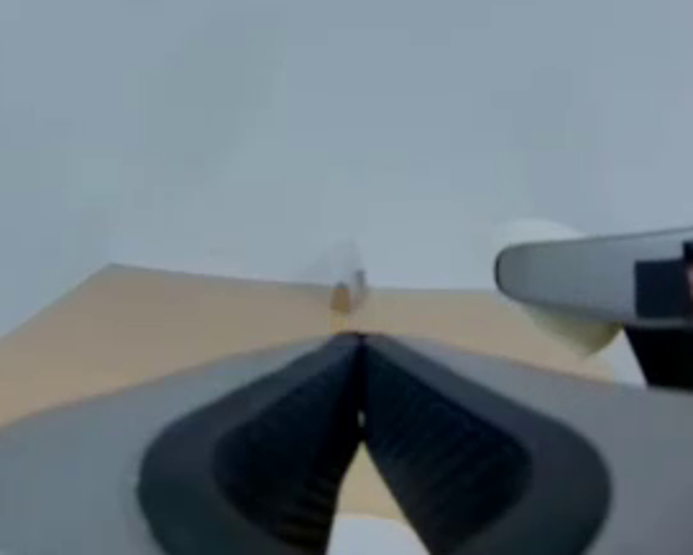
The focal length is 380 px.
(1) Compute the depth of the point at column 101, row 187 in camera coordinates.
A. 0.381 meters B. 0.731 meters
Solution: B
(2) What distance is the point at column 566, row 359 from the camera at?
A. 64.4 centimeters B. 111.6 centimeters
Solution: A
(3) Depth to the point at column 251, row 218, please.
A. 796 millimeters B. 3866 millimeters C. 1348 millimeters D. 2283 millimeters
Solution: A
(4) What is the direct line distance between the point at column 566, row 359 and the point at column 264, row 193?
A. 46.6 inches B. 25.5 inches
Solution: B
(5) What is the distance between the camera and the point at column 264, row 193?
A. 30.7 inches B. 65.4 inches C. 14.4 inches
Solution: A
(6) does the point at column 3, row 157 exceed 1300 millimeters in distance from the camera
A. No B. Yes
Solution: A
